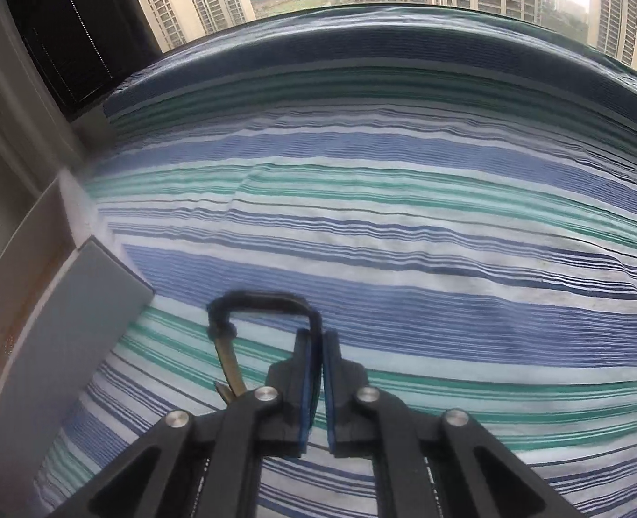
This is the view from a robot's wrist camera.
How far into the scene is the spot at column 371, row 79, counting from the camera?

The distance between the lens and the spot at column 371, row 79 is 34.7 cm.

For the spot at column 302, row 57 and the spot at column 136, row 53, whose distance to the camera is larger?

Between the spot at column 302, row 57 and the spot at column 136, row 53, the greater distance from the camera belongs to the spot at column 136, row 53.

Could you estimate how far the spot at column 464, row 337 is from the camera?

The distance between the lens and the spot at column 464, row 337 is 18.3 cm.

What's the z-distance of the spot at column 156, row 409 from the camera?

Looking through the camera, the spot at column 156, row 409 is about 19.3 cm away.

